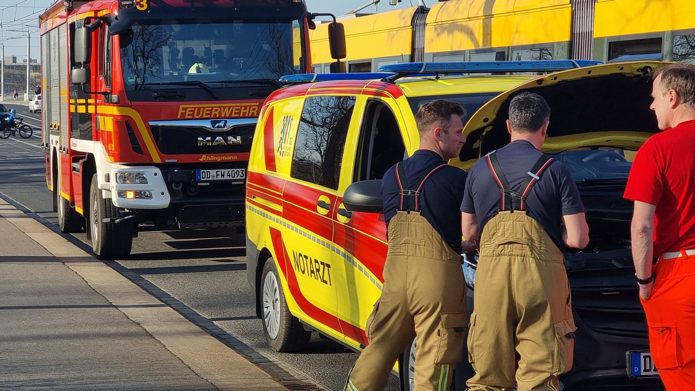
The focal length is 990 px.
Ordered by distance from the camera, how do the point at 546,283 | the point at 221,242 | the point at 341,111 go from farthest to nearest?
the point at 221,242 → the point at 341,111 → the point at 546,283

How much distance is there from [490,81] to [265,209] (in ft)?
6.28

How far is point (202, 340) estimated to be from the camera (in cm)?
690

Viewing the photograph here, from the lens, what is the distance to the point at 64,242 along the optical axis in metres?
12.1

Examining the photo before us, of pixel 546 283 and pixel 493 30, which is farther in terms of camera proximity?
pixel 493 30

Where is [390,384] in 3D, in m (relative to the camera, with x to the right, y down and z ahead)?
(0.26, 1.14, 5.96)

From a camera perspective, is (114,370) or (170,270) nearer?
(114,370)

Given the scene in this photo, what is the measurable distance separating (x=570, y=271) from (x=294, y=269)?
2.20 metres

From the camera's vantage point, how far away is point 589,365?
4.14 meters

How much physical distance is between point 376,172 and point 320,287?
0.77m

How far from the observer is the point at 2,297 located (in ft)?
26.6

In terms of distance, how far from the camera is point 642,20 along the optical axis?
37.9 feet

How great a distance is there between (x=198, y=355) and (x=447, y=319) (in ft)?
9.06

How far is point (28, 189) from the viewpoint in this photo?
20.5 meters

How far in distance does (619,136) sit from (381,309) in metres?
1.71

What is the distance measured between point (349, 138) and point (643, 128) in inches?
61.2

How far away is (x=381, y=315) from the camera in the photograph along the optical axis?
4258 mm

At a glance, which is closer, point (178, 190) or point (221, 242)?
point (178, 190)

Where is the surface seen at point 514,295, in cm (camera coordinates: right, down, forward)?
(64, 38, 380)

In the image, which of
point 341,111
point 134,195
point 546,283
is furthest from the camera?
point 134,195

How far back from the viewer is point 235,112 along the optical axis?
34.1 ft

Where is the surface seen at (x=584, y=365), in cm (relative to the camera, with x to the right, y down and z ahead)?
(98, 70, 414)

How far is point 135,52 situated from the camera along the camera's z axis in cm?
1017
